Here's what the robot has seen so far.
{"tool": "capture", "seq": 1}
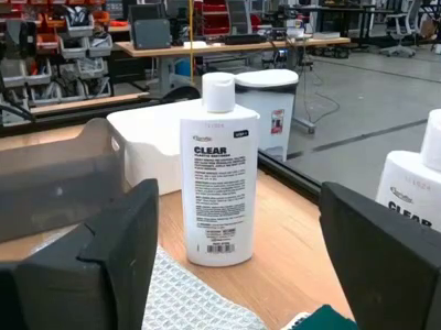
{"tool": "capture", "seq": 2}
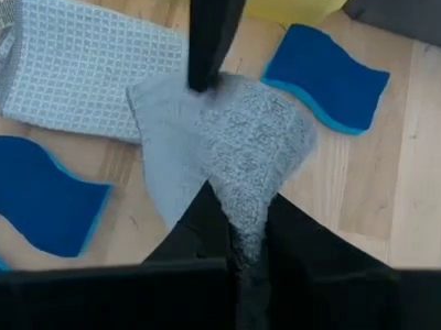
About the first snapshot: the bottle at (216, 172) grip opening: 0.07 m
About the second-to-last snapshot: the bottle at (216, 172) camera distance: 0.30 m
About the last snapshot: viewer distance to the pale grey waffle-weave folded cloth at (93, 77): 0.30 m
